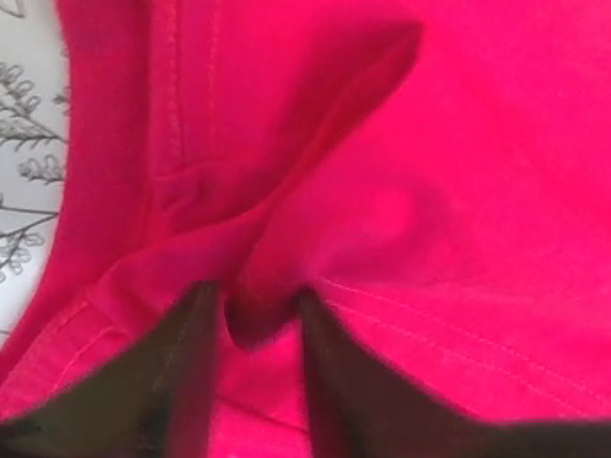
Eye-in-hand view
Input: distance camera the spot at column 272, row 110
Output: I'd say 13.9cm.
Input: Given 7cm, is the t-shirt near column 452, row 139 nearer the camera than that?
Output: No.
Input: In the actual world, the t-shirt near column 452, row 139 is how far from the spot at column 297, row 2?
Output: Approximately 4.3cm.
